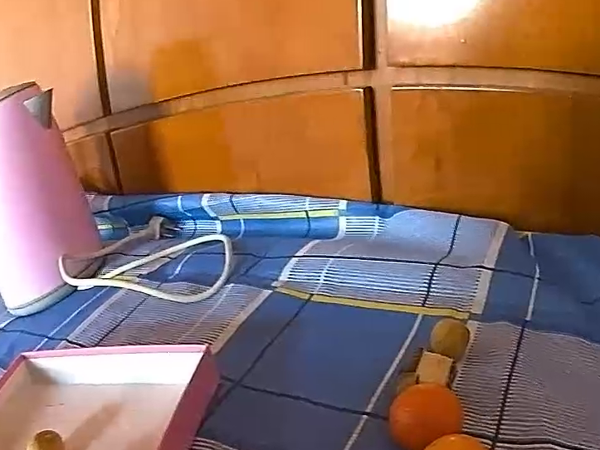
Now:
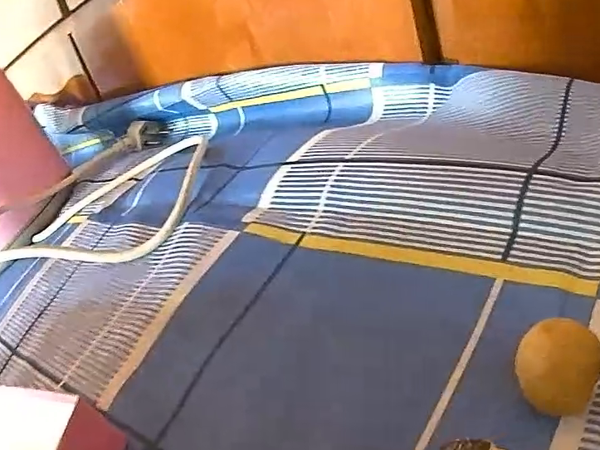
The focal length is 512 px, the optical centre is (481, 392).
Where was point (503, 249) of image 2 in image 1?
[422, 301]
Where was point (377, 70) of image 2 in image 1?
[343, 205]
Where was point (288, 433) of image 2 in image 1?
[320, 375]
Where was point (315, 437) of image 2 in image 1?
[335, 375]
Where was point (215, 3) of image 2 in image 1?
[235, 140]
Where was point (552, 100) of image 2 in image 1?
[448, 227]
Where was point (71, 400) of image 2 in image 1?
[200, 348]
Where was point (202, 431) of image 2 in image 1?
[269, 377]
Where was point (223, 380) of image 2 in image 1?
[277, 356]
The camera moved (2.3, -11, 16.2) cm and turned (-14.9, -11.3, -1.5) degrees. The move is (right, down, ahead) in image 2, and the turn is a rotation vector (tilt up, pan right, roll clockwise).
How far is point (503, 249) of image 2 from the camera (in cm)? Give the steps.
Same point in image 1: (422, 301)
Lens distortion: small
With the camera's turn undone = (422, 301) rotated by (14.9, 11.3, 1.5) degrees = (528, 153)
Disparity in y = 153 - 249 = -96 px
Pixels from centre = 153 - 392 = -239 px
Depth = (focal length × move down - pixels from centre × move ahead) / disparity = (512 × (-11) - (-239) × 16.2) / (-96) = (-5632 - (-3871.8)) / (-96) = -1760.2 / (-96) = 18.3 cm
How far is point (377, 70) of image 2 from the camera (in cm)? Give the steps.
Same point in image 1: (343, 205)
Lens distortion: too large to triangulate
Depth ≈ 27.3 cm
